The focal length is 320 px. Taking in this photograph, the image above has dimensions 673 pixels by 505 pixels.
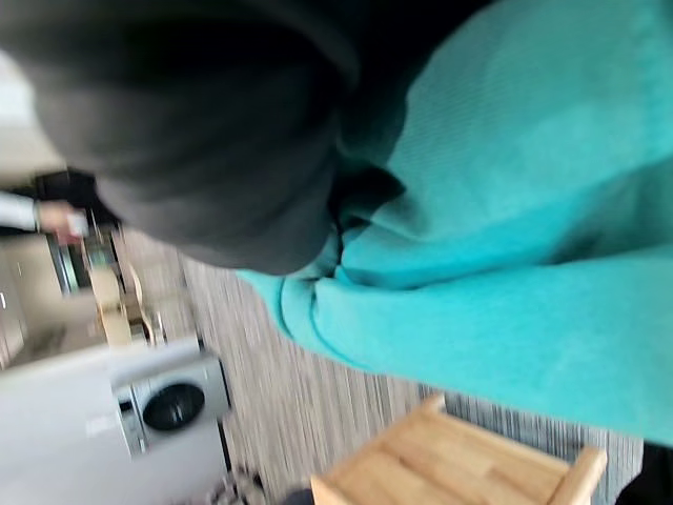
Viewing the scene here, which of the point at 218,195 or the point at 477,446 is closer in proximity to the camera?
the point at 218,195

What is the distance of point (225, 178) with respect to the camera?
0.232ft

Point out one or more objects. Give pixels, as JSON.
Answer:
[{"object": "teal cloth", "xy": [505, 241]}]

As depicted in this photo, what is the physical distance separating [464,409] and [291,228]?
3.364 ft

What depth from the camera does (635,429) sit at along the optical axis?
7.2 cm

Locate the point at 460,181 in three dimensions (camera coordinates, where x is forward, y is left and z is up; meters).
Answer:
(0.075, -0.031, 0.020)

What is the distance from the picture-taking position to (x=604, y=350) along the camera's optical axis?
6.9cm

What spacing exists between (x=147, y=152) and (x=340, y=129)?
0.047 m

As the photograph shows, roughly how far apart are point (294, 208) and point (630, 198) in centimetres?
7.6

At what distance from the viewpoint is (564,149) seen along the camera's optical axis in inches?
2.60

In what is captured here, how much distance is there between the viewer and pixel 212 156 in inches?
2.58

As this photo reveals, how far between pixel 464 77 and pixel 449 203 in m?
0.027

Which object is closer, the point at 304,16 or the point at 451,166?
the point at 304,16

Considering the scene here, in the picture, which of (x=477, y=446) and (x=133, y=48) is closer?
(x=133, y=48)

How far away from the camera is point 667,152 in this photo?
0.218 ft

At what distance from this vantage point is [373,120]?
82mm

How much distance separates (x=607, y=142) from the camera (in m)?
0.060

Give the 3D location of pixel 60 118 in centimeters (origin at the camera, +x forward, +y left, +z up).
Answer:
(6.0, 5.1, 2.8)
